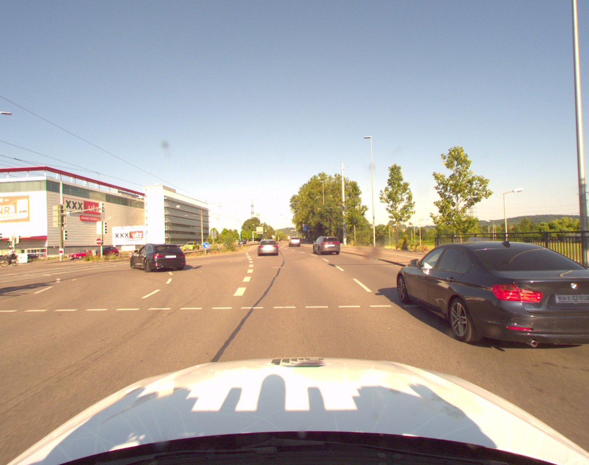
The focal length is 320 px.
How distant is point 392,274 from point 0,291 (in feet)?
44.9

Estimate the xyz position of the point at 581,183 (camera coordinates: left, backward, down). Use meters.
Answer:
(-9.47, -10.63, -1.60)

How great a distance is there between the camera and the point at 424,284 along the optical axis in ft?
19.6

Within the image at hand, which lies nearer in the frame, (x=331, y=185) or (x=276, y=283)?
(x=276, y=283)

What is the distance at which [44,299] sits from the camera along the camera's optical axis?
904cm

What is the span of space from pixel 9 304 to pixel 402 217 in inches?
1163

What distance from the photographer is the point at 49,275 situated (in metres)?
16.0

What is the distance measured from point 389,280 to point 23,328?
974 centimetres

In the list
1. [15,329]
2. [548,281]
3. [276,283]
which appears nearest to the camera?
[548,281]

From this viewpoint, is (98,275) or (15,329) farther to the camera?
(98,275)

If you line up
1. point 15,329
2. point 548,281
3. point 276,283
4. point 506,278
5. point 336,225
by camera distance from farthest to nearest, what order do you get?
point 336,225
point 276,283
point 15,329
point 506,278
point 548,281

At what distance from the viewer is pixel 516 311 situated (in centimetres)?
348

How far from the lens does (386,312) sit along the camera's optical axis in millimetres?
6359

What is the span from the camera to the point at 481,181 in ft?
66.8

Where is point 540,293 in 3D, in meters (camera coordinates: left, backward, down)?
(-2.65, -3.45, 0.65)

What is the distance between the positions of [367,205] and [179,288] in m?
36.7

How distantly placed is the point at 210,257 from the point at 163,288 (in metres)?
17.4

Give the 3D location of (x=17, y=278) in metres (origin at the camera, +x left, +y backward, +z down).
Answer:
(12.93, -15.01, 2.13)

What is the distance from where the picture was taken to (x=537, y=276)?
3667 millimetres

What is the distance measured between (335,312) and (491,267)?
3218mm

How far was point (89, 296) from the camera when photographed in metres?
9.40

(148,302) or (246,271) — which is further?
(246,271)

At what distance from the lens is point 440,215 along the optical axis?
2144cm
